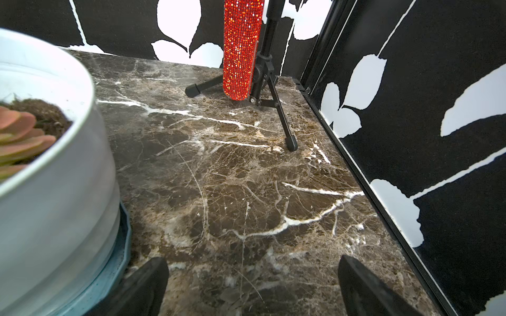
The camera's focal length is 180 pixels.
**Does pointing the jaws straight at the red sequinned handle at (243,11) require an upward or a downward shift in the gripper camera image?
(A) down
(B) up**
(B) up

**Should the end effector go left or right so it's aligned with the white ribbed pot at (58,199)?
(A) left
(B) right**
(A) left

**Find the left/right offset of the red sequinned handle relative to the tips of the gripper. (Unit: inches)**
0.3 inches left.

